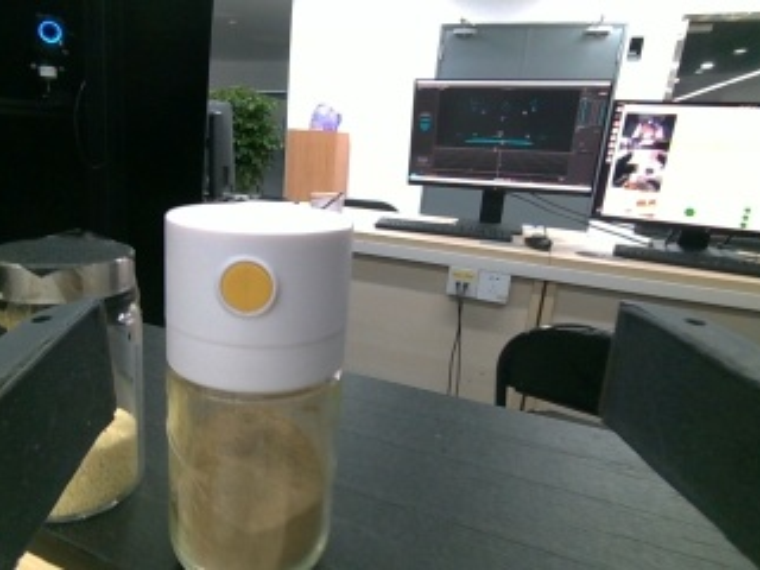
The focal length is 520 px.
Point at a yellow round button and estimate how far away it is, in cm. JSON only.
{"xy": [245, 283], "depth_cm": 14.0}
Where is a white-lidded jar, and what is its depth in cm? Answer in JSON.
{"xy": [257, 255], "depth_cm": 13.8}
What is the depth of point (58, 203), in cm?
149.6
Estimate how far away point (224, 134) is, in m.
2.155
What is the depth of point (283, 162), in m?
5.023
